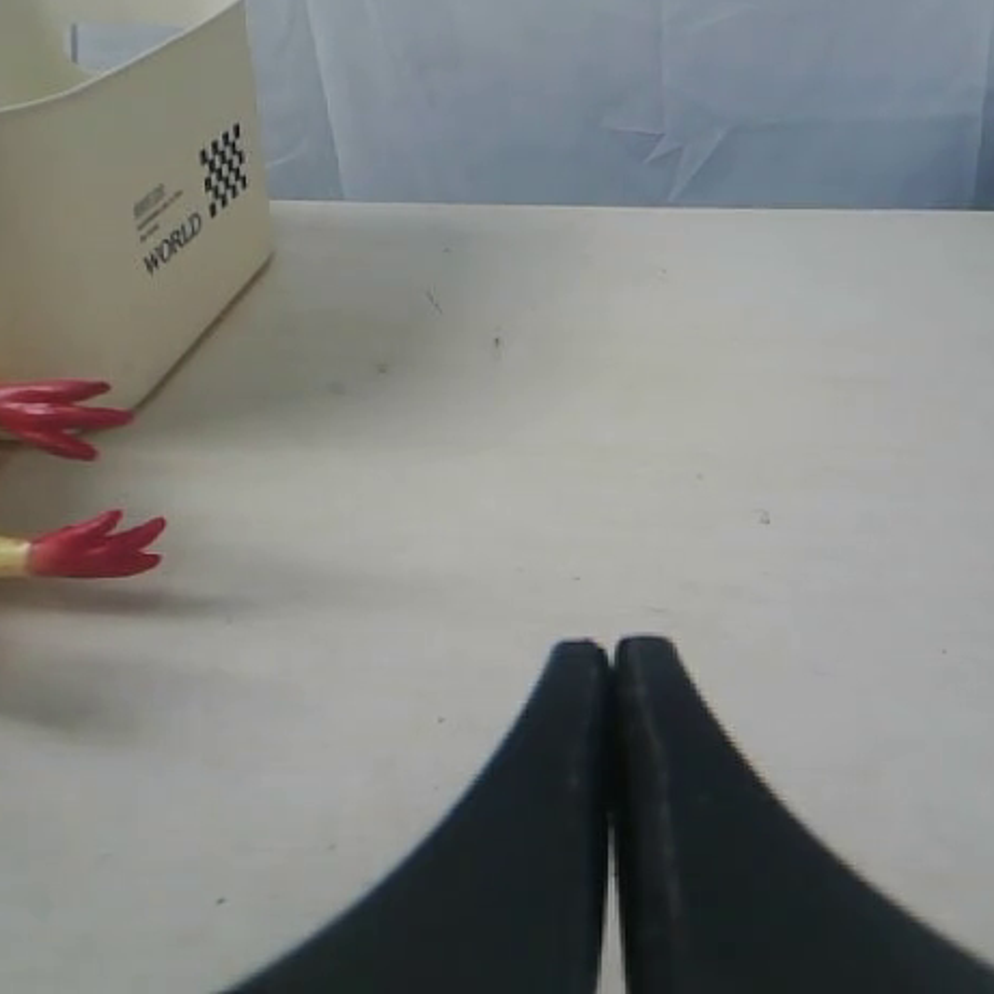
Q1. Can you tell me the distance from the gripper's fingers to the small chicken?
A1. 289 mm.

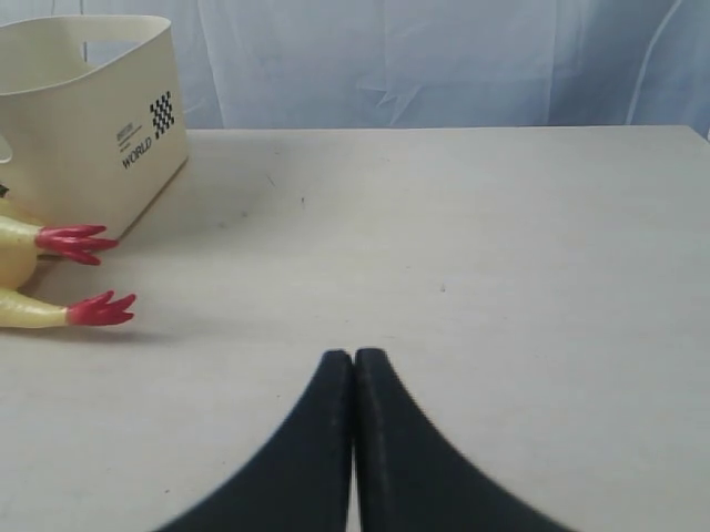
Q2. Can you tell me the distance from the gripper's fingers to the small chicken?
A2. 318 mm.

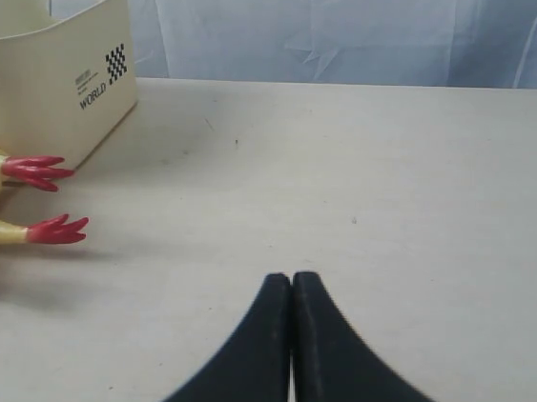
Q3. Can you tell me the distance from the gripper's fingers to the small chicken?
A3. 293 mm.

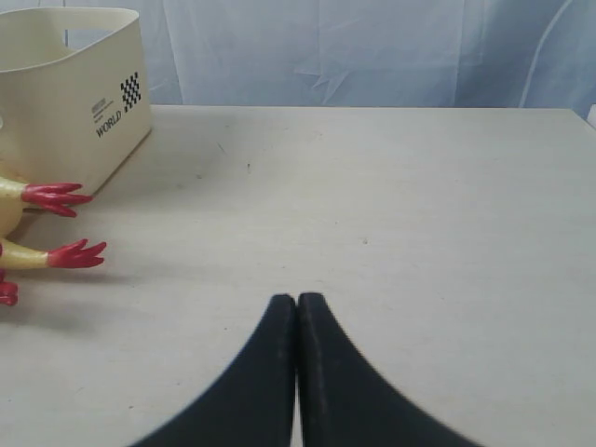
Q4. Can you tell me the distance from the gripper's fingers to the small chicken?
A4. 309 mm.

